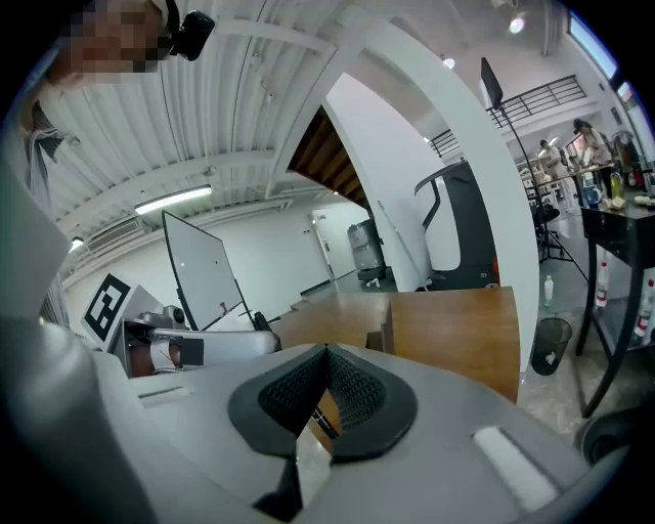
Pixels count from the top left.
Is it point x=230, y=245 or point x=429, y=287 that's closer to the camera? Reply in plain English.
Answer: Point x=429, y=287 sits closer.
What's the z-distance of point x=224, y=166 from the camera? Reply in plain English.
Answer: 1.74 m or so.
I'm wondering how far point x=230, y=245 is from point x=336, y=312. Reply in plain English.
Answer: About 3.23 m.
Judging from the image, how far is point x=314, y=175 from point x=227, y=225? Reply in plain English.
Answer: About 2.17 m apart.
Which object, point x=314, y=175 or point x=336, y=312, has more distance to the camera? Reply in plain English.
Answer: That's point x=314, y=175.
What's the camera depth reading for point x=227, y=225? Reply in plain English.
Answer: Depth: 3.04 m.
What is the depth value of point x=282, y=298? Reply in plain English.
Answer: Roughly 3.39 m.
